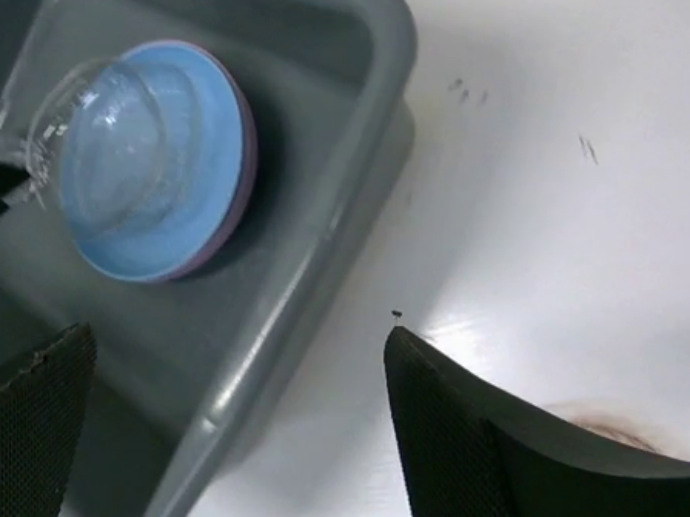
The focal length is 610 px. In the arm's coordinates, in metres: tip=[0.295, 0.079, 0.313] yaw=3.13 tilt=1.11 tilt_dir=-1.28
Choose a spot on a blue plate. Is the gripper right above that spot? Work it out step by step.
Blue plate: at (150, 256)
Where the gripper would land: (485, 347)
Error right in the image ≈ -0.254 m
Error up in the image ≈ 0.076 m
Image right, in the arm's axes = (cos(yaw), sin(yaw)) = (cos(3.13), sin(3.13)) = (-1.000, 0.012)
Image up, in the arm's axes = (-sin(yaw), cos(yaw)) = (-0.012, -1.000)
Move = error right · image right + error up · image up = -0.254 · (-1.000, 0.012) + 0.076 · (-0.012, -1.000) = (0.253, -0.079) m
New position = tip + move = (0.295, 0.079) + (0.253, -0.079) = (0.548, 0.000) m
Distance to move = √(0.253² + (-0.079)²) = 0.265 m
Lined up (within 0.02 m)? 0.265 ≥ 0.02, so no
